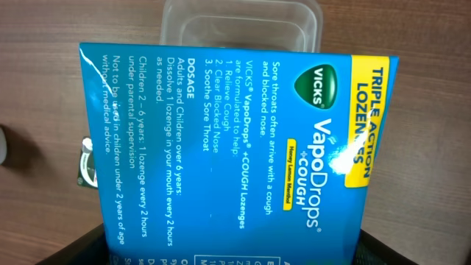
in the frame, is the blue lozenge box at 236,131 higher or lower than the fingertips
higher
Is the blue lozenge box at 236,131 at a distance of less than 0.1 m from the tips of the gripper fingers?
yep
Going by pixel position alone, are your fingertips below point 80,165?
yep
